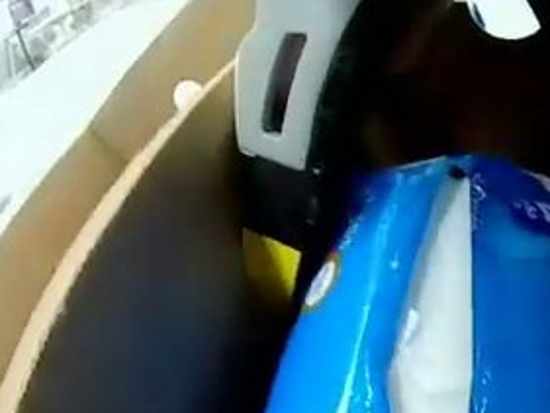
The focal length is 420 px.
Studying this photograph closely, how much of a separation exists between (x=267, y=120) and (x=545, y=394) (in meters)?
0.094

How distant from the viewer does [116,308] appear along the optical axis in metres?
0.082

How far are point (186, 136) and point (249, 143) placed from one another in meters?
0.019

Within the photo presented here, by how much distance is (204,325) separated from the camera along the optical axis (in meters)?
0.109

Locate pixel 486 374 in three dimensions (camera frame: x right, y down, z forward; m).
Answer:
(0.039, 0.032, 0.067)

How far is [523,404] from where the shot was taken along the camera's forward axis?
63mm

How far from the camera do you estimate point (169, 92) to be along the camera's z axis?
0.214 m

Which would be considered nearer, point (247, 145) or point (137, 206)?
point (137, 206)

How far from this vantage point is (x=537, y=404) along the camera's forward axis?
6.2 centimetres

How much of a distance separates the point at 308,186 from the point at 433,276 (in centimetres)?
4.2

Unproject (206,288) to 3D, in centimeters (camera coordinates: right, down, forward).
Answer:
(-1.9, 2.1, 11.1)

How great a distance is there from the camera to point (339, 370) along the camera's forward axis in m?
0.079

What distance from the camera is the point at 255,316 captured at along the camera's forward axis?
133 mm

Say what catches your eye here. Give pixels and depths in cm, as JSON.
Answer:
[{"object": "open shoe box", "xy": [75, 410], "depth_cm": 6.8}, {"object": "blue tissue pack", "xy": [437, 410], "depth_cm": 6.6}]

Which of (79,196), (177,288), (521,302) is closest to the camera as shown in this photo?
(521,302)

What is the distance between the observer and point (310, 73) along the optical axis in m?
0.097

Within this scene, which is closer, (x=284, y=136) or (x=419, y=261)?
(x=419, y=261)
